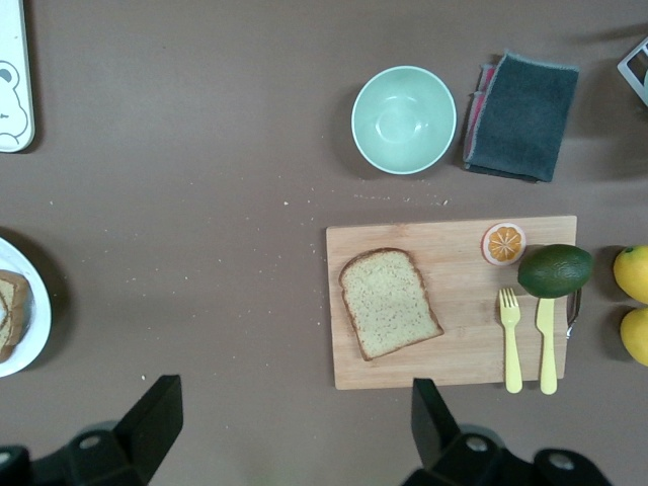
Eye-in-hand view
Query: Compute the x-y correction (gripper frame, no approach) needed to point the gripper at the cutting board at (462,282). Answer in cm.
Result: Move the gripper 19.7 cm right and 3.4 cm down.
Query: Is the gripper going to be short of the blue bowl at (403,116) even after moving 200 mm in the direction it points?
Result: yes
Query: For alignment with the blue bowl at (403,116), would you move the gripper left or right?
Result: I'd say right.
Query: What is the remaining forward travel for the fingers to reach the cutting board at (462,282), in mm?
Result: 361 mm or so.
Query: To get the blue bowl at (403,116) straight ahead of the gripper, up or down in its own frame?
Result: In gripper coordinates, the vertical direction toward the blue bowl at (403,116) is up.
